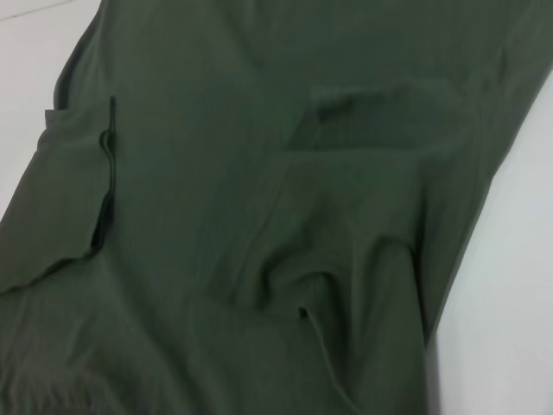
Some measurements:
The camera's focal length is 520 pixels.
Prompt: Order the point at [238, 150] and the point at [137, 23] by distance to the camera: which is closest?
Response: The point at [238, 150].

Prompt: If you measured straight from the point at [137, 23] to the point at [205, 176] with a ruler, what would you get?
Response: 0.253 m.

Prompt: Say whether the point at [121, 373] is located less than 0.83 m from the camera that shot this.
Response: Yes.

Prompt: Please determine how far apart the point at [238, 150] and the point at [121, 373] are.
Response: 0.178 m.

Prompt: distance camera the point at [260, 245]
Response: 0.341 m.

